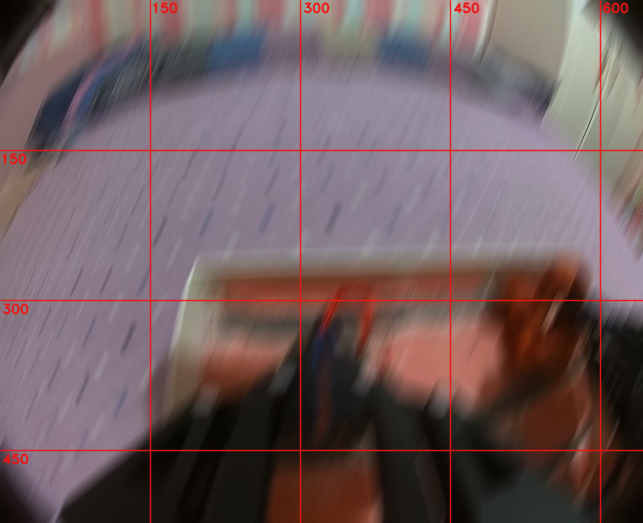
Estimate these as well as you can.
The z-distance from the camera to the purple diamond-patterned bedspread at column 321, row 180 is 8.9 inches.
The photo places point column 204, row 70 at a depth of 19.0 inches.
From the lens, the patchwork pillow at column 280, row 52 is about 19.3 inches away.
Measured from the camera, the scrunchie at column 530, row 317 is 5.0 inches away.
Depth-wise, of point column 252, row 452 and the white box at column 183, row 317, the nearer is point column 252, row 452.
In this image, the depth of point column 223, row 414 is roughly 2.5 inches.
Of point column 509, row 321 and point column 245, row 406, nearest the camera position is point column 245, row 406.
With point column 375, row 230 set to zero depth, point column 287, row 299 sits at -1.5 inches.
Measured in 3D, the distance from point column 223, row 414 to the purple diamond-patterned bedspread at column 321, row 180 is 8.2 inches.
